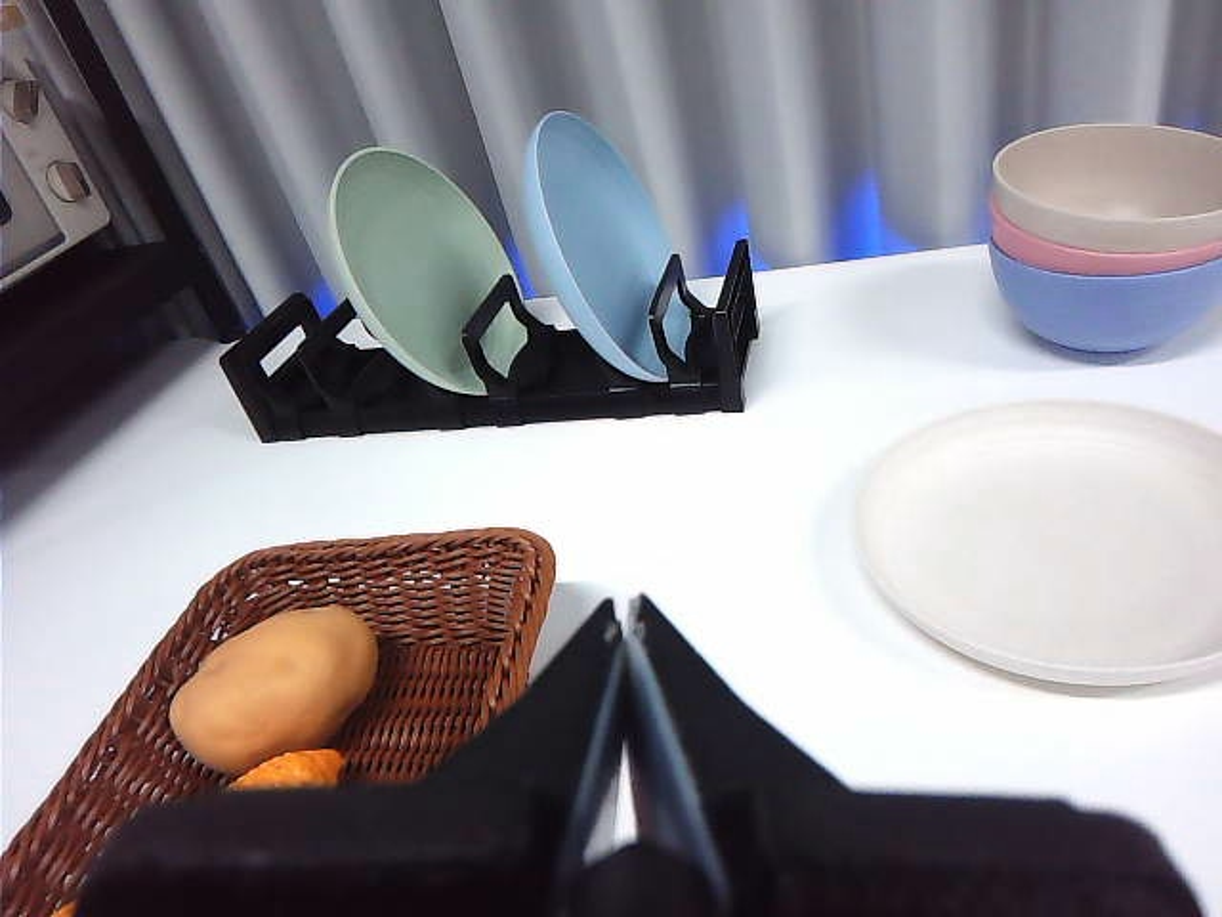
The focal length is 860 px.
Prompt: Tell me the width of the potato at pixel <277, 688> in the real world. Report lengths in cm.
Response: roughly 6 centimetres

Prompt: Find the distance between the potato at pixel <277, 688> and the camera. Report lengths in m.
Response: Depth: 0.36 metres.

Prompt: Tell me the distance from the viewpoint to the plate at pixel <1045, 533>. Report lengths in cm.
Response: 42 centimetres from the camera.

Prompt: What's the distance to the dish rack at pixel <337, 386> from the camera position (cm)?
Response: It's 66 centimetres away.

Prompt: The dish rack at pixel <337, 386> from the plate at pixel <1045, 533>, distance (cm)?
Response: approx 50 centimetres

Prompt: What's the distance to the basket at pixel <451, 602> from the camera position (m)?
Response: Its depth is about 0.42 metres.

